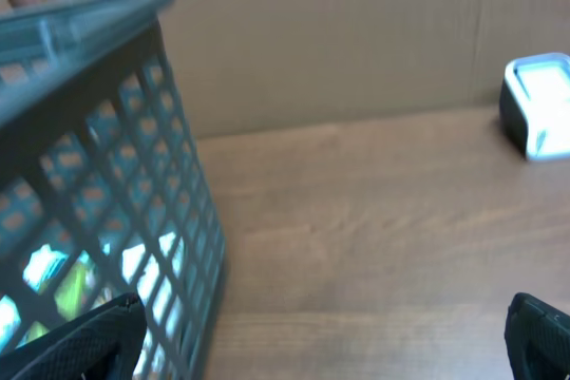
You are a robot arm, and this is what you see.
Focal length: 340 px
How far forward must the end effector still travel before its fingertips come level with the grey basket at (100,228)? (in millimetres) 78
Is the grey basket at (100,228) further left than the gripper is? Yes
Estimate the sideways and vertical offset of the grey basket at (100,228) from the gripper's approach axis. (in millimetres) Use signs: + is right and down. (-113, 23)
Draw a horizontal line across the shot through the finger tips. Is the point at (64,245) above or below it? Above
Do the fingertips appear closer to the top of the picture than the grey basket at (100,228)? No
